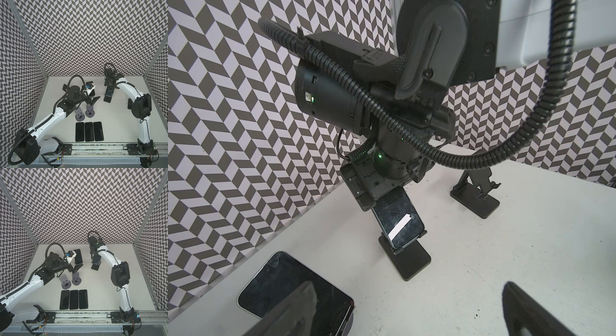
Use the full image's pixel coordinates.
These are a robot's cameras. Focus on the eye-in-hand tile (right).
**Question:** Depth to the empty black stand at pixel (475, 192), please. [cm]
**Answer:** 50cm

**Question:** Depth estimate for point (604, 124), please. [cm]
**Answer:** 46cm

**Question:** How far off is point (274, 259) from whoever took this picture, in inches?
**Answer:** 10in

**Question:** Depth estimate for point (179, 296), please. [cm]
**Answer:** 39cm

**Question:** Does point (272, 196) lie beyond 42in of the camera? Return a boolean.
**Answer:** false

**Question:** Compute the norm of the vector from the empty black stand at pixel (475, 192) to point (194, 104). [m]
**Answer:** 0.61m

